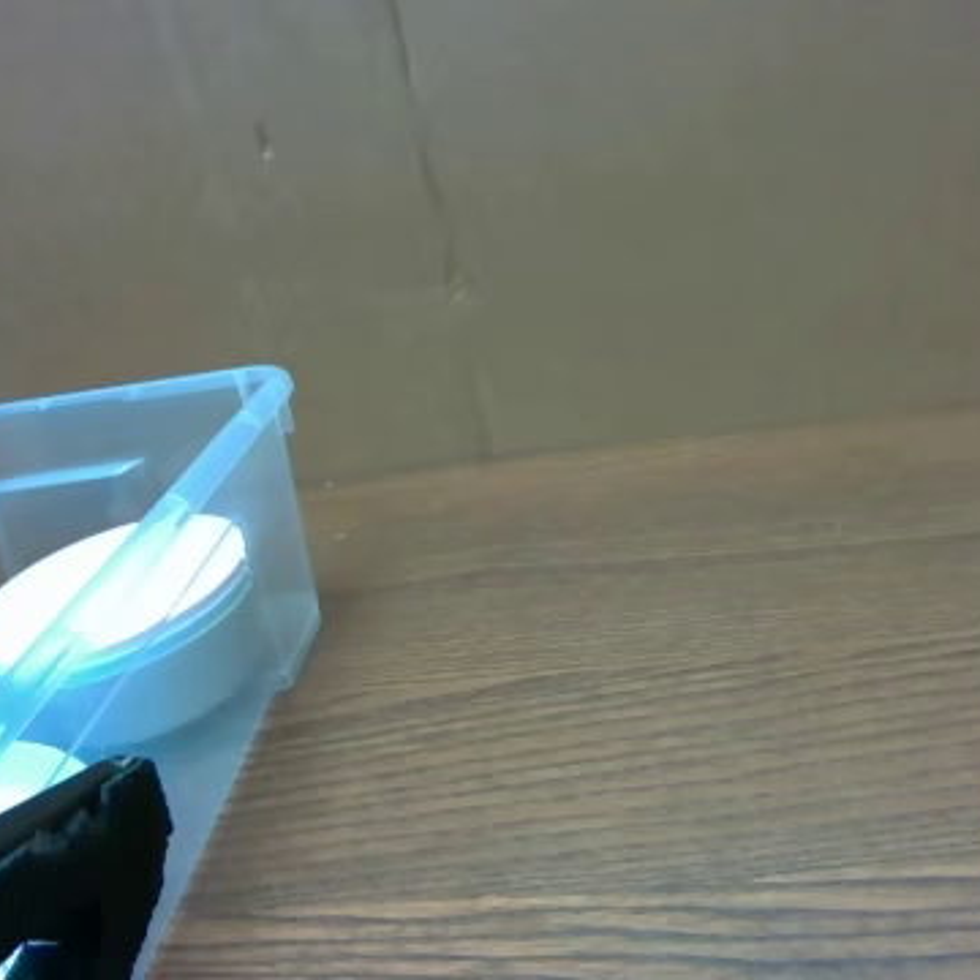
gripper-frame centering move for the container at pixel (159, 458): left 218 mm and down 107 mm
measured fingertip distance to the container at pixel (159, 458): 427 mm
